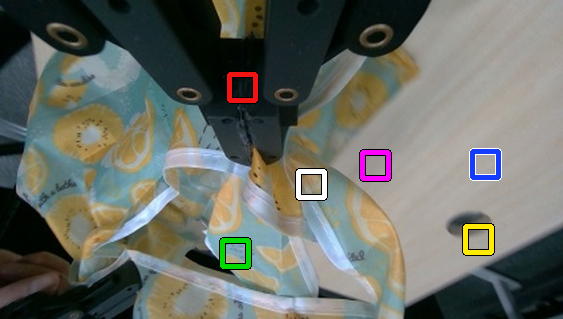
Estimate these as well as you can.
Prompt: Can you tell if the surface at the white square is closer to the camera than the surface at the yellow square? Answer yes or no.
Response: Yes

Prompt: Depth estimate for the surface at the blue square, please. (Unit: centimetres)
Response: About 29.9 centimetres

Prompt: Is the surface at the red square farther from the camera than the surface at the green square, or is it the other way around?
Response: The surface at the green square

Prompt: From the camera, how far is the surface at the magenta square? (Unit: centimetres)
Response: About 31.7 centimetres

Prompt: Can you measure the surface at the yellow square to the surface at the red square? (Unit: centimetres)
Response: About 42.0 centimetres

